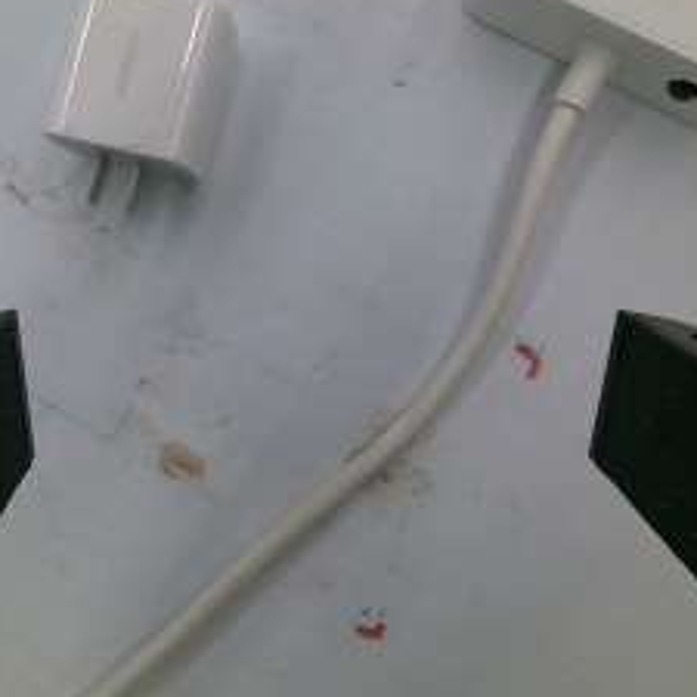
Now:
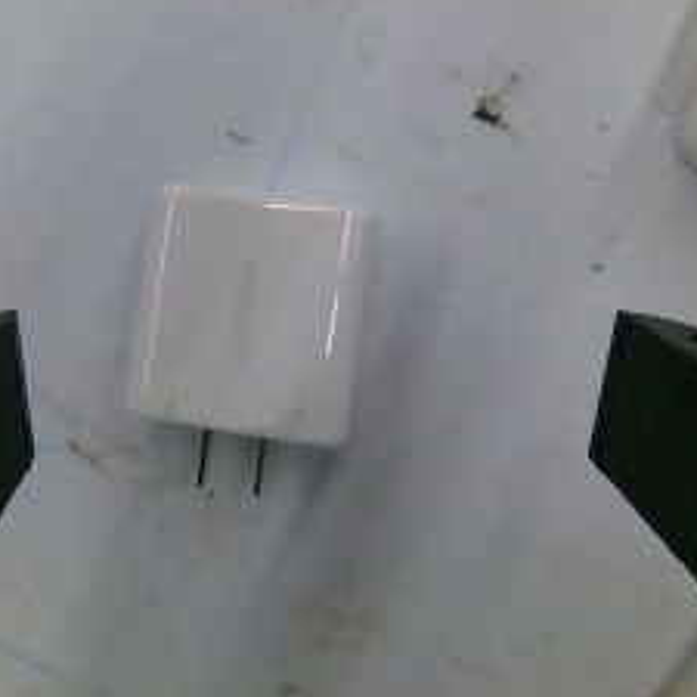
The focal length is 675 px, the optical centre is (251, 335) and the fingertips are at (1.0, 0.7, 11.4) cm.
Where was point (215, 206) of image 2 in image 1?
out of view
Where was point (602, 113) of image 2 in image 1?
out of view
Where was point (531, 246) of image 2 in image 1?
[353, 64]
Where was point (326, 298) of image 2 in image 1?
[181, 54]
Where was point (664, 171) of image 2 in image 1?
[453, 17]
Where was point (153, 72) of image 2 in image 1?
out of view
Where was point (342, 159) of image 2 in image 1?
out of view
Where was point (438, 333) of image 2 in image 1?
[280, 123]
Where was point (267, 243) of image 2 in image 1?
[148, 17]
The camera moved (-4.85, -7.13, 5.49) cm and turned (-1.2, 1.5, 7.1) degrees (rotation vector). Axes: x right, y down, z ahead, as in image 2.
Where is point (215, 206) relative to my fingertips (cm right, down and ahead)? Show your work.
Match in image 1: out of view, so can't triangulate
Depth by eye ≈ 14.8 cm
Right of the camera = (x - centre x) · depth / focal length = (215 - 251) · 14.8 / 675 = -0.8 cm
Down from the camera = (y - centre y) · depth / focal length = (206 - 335) · 14.8 / 675 = -2.8 cm
Offset = (right, down, depth) - fingertips = (-0.8, -2.8, 14.8) - (1.0, 0.7, 11.4) = (-1.8, -3.5, 3.4) cm
Between the fingers? no
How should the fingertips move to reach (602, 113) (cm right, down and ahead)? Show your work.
Match in image 1: out of view, so can't triangulate
Depth by eye ≈ 15.0 cm
Right of the camera = (x - centre x) · depth / focal length = (602 - 251) · 15.0 / 675 = 7.8 cm
Down from the camera = (y - centre y) · depth / focal length = (113 - 335) · 15.0 / 675 = -4.9 cm
Offset = (right, down, depth) - fingertips = (7.8, -4.9, 15.0) - (1.0, 0.7, 11.4) = (6.8, -5.6, 3.6) cm
Between the fingers? no
